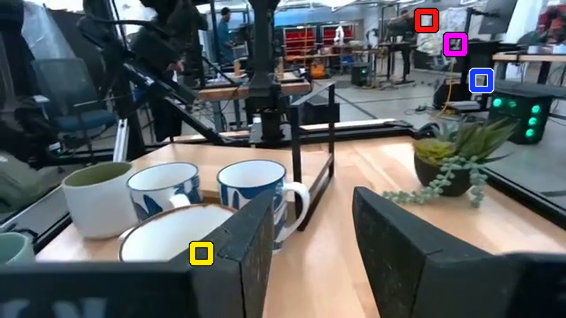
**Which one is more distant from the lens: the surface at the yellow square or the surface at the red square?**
the surface at the red square

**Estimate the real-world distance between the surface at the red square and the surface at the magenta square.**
0.8 m

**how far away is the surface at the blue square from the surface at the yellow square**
4.8 m

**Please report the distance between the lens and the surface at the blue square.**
3.9 m

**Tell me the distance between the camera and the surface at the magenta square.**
3.7 m

